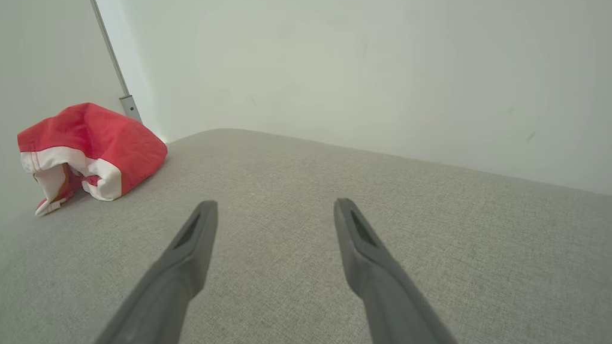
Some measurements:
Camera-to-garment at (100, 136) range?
40.3 cm.
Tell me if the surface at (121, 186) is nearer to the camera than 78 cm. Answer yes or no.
Yes.
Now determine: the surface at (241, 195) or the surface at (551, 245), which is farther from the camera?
The surface at (241, 195).
